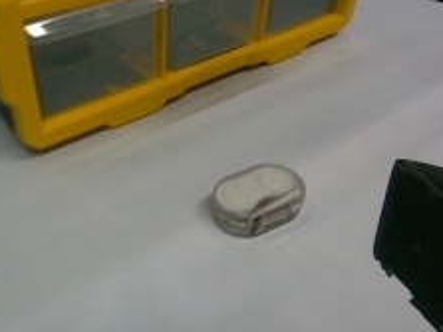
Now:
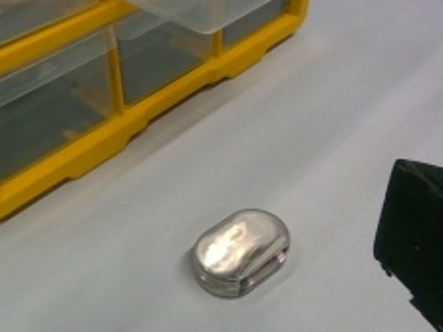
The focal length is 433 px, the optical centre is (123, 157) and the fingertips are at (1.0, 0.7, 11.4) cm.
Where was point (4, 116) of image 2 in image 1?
[58, 66]
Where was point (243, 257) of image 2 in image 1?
[258, 200]
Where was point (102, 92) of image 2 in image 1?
[147, 57]
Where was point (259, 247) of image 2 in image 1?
[274, 195]
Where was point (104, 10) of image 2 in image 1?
out of view
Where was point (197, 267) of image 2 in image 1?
[215, 205]
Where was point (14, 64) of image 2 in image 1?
[76, 5]
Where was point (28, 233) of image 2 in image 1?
[64, 165]
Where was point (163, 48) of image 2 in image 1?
[209, 31]
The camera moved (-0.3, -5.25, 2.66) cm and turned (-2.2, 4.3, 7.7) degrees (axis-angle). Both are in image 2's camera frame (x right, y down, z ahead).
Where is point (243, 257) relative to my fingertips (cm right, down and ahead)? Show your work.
Match in image 1: (258, 200)
Lens distortion: small
Without the rotation = (258, 200) rotated by (2.2, -4.3, -7.7) degrees = (226, 167)
Parallax in y = 167 − 257 = -90 px
Pixels from centre = 167 − 157 = 10 px
Depth = (focal length × move down − pixels from centre × move ahead) ÷ parallax = (433 × (-5.25) − 10 × 2.66) ÷ (-90) = (-2273.25 − 26.6) ÷ (-90) = -2299.85 ÷ (-90) = 25.6 cm
Right of the camera = (x − centre x) × depth ÷ focal length = (243 − 123) × 25.6 ÷ 433 = 7.1 cm
Down from the camera = (y − centre y) × depth ÷ focal length = (257 − 157) × 25.6 ÷ 433 = 5.9 cm
Offset = (right, down, depth) − fingertips = (7.1, 5.9, 25.6) − (1.0, 0.7, 11.4) = (6.1, 5.2, 14.2) cm
Between the fingers? no
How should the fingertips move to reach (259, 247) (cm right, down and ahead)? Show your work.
Match in image 1: (274, 195)
Lens distortion: small
Without the rotation = (274, 195) rotated by (2.2, -4.3, -7.7) degrees = (241, 160)
Parallax in y = 160 − 247 = -87 px
Pixels from centre = 160 − 157 = 3 px
Depth = (focal length × move down − pixels from centre × move ahead) ÷ parallax = (433 × (-5.25) − 3 × 2.66) ÷ (-87) = (-2273.25 − 7.98) ÷ (-87) = -2281.23 ÷ (-87) = 26.2 cm
Right of the camera = (x − centre x) × depth ÷ focal length = (259 − 123) × 26.2 ÷ 433 = 8.2 cm
Down from the camera = (y − centre y) × depth ÷ focal length = (247 − 157) × 26.2 ÷ 433 = 5.4 cm
Offset = (right, down, depth) − fingertips = (8.2, 5.4, 26.2) − (1.0, 0.7, 11.4) = (7.2, 4.7, 14.8) cm
Between the fingers? no
